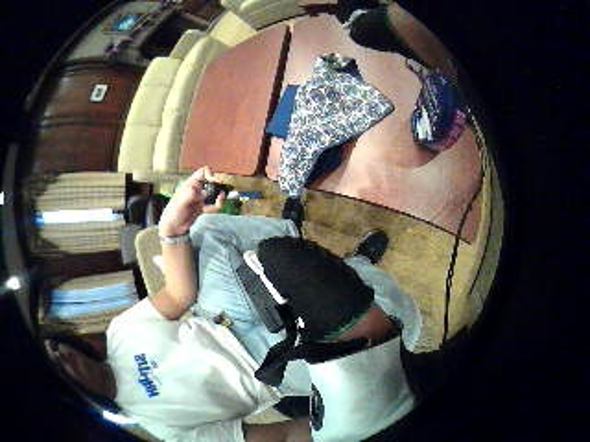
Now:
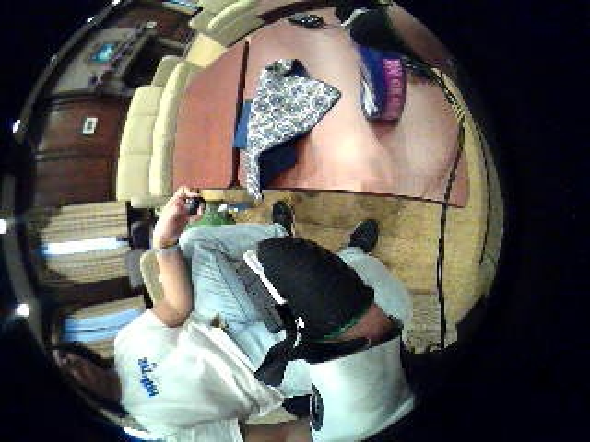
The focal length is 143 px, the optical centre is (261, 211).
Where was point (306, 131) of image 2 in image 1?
[357, 135]
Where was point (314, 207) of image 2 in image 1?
[327, 208]
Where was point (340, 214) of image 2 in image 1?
[351, 220]
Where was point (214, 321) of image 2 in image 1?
[219, 318]
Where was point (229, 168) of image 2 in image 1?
[254, 154]
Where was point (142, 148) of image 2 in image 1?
[151, 120]
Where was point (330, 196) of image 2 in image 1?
[345, 201]
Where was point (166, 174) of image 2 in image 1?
[174, 149]
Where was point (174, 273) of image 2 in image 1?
[179, 263]
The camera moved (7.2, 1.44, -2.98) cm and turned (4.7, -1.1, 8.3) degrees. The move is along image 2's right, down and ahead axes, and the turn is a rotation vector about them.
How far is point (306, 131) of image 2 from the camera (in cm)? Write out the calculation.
In image 1: (357, 135)
Lens distortion: too large to triangulate
Depth: about 28.3 cm
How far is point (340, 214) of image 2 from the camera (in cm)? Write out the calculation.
In image 1: (351, 220)
Lens distortion: too large to triangulate
Depth: about 60.7 cm
